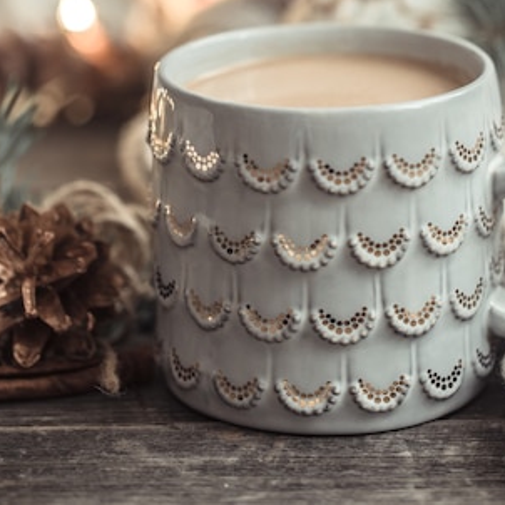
How far does the ceramic mug at column 350, row 239 lie from the point of view of this shot?
Answer: It's roughly 47 cm from the lens.
From the image, estimate how long the mug rim really is.
Answer: It comes to about 9 cm.
